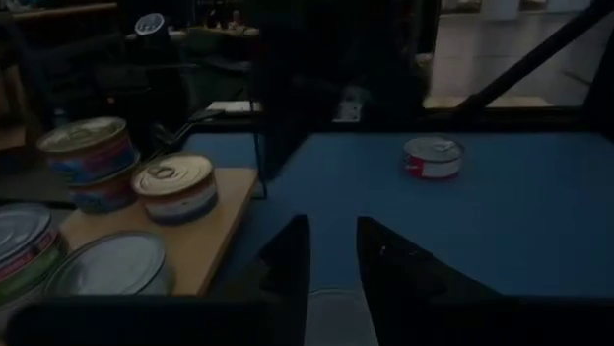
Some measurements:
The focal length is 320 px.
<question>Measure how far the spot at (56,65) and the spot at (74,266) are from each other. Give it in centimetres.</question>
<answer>Approximately 335.5cm.</answer>
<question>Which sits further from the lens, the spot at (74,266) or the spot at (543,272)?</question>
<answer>The spot at (543,272).</answer>
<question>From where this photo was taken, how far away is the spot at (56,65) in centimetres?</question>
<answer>Approximately 275.7cm.</answer>
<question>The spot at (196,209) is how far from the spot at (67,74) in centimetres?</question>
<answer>Approximately 332.7cm.</answer>
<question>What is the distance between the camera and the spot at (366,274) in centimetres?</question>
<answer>Approximately 9.3cm.</answer>
